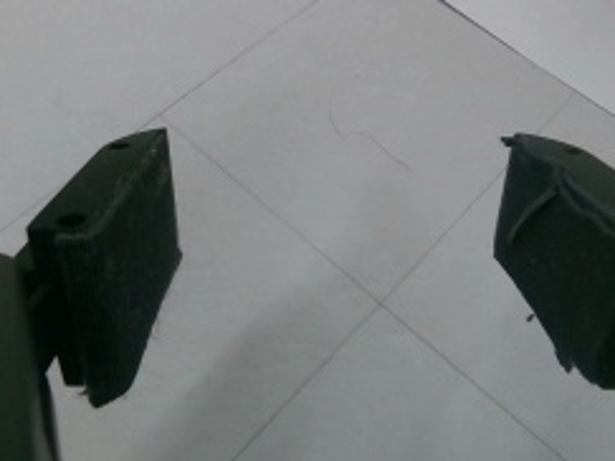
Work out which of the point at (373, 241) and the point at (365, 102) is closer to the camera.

The point at (373, 241)

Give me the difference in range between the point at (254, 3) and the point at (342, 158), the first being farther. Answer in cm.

3.3 centimeters

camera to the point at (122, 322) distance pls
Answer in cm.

8.2 centimeters

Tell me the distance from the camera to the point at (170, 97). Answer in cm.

17.7 centimeters

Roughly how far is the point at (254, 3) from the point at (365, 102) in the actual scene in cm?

6.1 centimeters

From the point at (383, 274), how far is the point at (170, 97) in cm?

9.0 centimeters

